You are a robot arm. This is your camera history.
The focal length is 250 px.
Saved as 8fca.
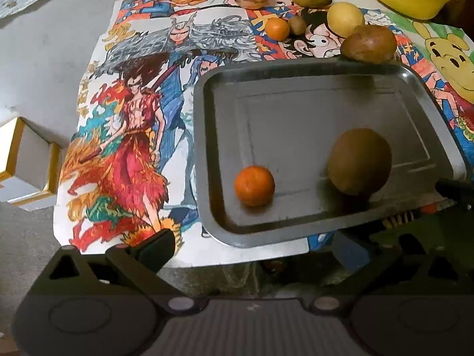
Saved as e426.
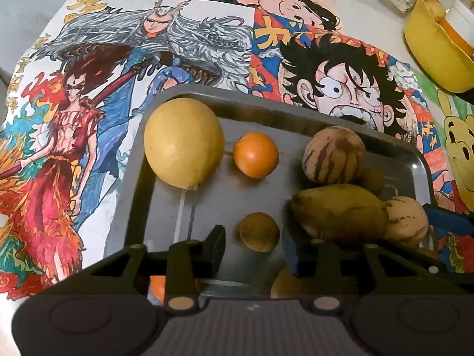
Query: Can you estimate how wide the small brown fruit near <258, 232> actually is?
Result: 2.7 centimetres
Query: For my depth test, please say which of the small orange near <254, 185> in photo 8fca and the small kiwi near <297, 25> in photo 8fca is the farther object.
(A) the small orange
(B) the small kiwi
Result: B
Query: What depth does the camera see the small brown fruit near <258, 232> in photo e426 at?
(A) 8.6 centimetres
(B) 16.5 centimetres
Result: B
